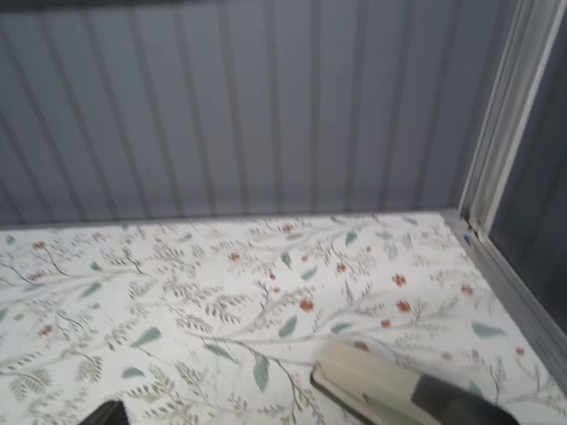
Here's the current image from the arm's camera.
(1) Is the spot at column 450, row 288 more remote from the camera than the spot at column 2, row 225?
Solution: No
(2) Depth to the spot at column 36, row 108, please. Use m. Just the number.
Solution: 0.475
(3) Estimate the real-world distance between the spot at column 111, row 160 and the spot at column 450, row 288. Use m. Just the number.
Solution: 0.506
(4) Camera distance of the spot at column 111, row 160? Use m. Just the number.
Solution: 0.512
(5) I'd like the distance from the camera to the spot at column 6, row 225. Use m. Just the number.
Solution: 0.563
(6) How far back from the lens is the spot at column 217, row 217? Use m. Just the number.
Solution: 0.559
